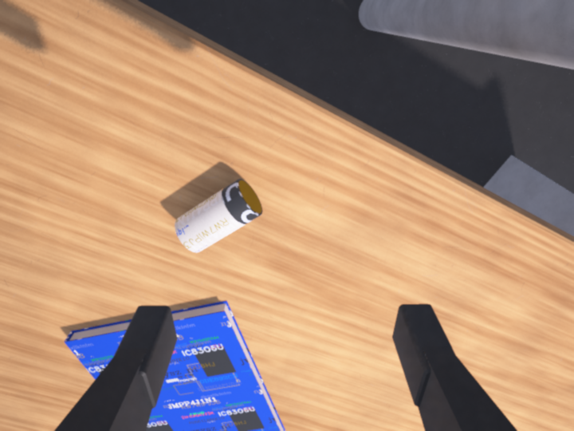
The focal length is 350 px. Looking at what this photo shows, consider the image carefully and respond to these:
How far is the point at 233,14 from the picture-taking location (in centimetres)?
100.3

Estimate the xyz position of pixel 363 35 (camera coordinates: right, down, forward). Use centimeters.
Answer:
(22.3, -52.6, 103.1)

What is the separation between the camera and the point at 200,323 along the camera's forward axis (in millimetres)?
271

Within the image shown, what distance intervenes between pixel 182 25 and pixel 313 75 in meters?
0.95

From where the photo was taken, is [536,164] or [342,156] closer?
[342,156]

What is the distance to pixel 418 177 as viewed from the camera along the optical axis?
224 mm

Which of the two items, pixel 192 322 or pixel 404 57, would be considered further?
pixel 404 57

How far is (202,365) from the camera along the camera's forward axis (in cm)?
29.5

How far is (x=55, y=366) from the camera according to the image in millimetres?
314

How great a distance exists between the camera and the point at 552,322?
0.948 feet

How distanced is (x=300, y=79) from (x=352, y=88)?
0.541 ft

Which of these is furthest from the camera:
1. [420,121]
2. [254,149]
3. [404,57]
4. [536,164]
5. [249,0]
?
[536,164]

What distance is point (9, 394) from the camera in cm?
33.4

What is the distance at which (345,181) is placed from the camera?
8.88 inches

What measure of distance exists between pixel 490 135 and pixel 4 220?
51.71 inches

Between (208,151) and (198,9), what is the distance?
97.3cm

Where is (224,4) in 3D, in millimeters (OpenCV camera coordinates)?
(-176, -593, 991)

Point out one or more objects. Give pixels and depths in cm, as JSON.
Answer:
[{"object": "battery", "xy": [218, 216], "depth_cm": 20.9}, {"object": "book", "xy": [196, 374], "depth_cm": 30.2}]
